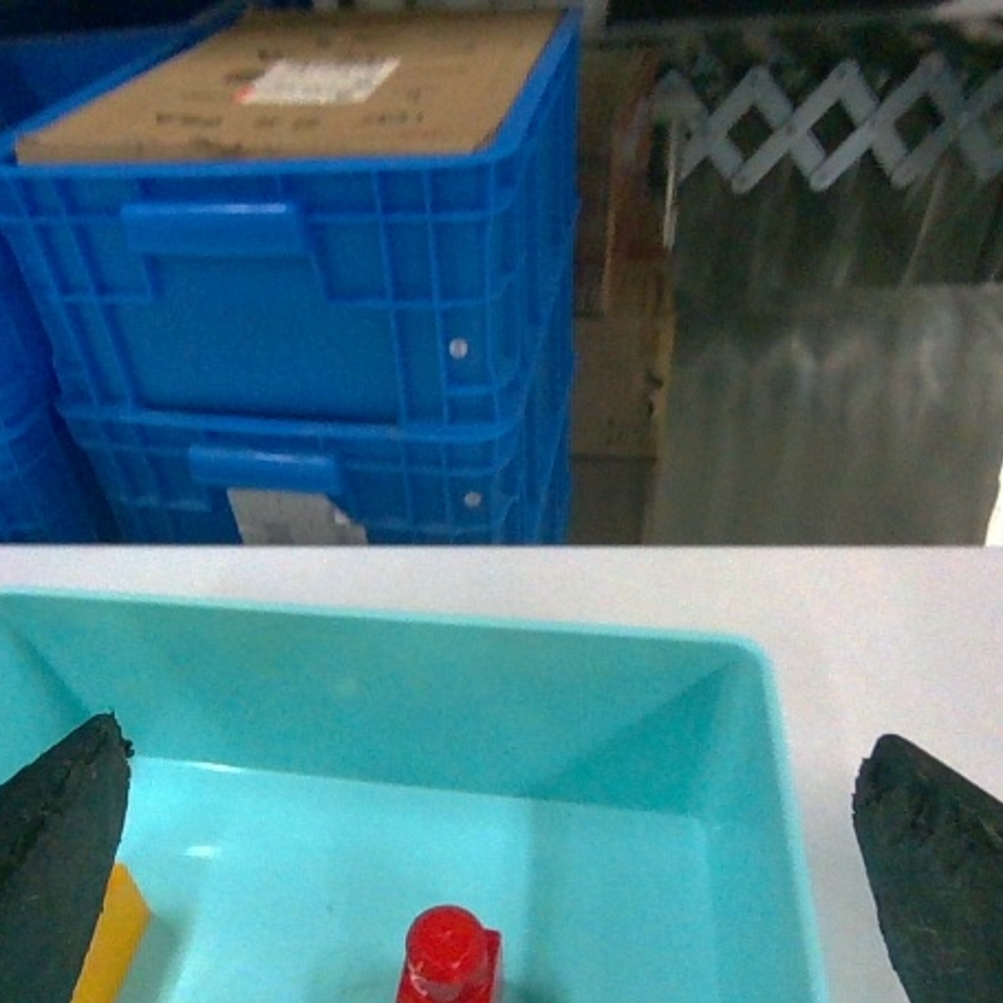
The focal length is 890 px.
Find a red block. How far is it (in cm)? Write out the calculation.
Position in the image: (448, 993)
Edge pixels: (402, 982), (499, 982)
Apparent span = 499 - 402 = 97 px
Real span ~ 3.2 cm
Distance from the camera = focal length * real span / apparent span = 890 * 3.2 / 97 = 29.4 cm
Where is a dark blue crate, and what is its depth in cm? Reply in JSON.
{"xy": [16, 483], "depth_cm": 60.2}
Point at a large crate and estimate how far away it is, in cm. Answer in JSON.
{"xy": [349, 287], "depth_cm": 49.1}
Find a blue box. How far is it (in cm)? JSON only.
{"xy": [349, 770], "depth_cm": 39.4}
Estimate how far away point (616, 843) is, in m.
0.360
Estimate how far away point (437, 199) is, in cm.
44.9
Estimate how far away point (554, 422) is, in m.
0.794
